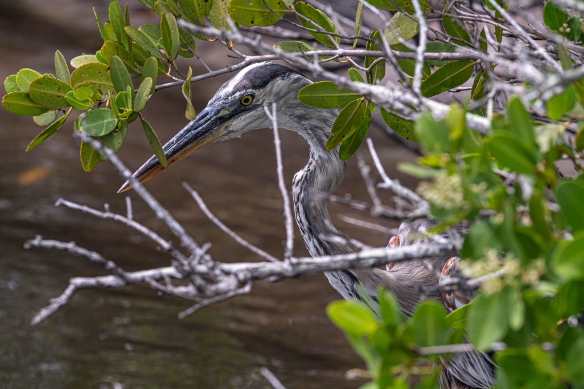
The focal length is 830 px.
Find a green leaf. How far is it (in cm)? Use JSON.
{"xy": [326, 95], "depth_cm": 79.4}
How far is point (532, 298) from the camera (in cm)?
55.8
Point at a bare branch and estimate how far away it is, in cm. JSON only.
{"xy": [282, 182], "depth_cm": 67.1}
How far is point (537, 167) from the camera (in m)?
0.56
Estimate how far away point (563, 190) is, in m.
0.56
